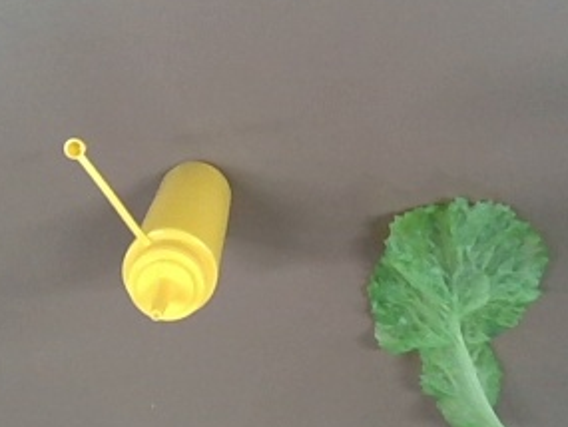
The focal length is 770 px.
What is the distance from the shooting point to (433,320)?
0.516 m

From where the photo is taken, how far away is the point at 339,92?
48.9 cm

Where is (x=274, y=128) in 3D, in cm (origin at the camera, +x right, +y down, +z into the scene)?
(-0.7, -5.5, 49.5)

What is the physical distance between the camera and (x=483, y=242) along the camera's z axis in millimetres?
507

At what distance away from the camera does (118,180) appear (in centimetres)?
50.5

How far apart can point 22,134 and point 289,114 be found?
17.5 centimetres

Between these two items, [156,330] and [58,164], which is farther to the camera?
[156,330]

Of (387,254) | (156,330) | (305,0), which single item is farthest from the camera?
(156,330)

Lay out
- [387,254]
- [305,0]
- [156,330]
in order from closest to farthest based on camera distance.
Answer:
[305,0] < [387,254] < [156,330]

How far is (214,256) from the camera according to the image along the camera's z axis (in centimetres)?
38.7

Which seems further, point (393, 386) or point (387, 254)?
point (393, 386)

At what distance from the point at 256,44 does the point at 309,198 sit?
0.348 feet

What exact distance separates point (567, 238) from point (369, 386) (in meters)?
0.168

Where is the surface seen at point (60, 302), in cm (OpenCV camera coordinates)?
(-15.6, 6.2, 53.2)

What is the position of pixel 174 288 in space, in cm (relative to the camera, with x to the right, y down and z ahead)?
(-5.2, 3.5, 36.4)

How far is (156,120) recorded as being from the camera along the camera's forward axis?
0.493m

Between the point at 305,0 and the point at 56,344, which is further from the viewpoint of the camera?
the point at 56,344

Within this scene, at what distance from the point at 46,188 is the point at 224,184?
0.121m

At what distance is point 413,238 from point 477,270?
47 mm

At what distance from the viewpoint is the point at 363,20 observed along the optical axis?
47.5 cm

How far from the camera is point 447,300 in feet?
1.671

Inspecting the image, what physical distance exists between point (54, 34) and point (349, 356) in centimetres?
29.4

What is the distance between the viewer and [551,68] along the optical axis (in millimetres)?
486
